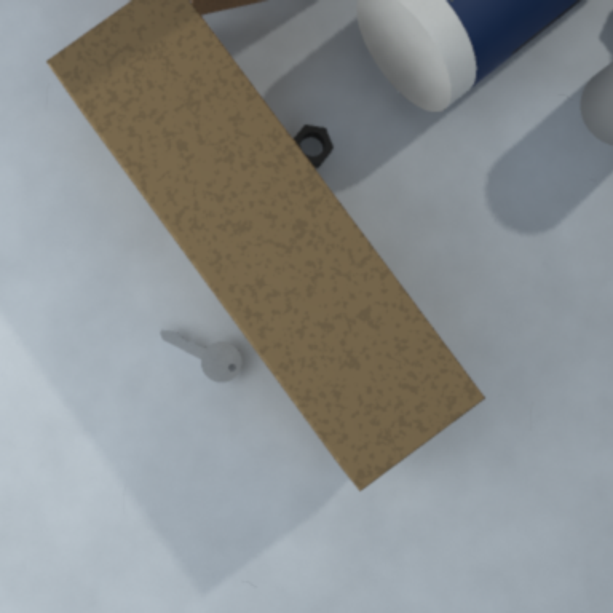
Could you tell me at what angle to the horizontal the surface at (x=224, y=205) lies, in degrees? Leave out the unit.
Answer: 0
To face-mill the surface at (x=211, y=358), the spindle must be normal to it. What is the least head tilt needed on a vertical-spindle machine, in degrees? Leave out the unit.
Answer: 1
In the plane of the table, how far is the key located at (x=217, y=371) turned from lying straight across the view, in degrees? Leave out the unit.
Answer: 35
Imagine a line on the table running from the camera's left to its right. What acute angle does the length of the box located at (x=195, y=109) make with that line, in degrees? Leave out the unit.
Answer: 54
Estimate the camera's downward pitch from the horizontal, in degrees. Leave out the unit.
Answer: 84
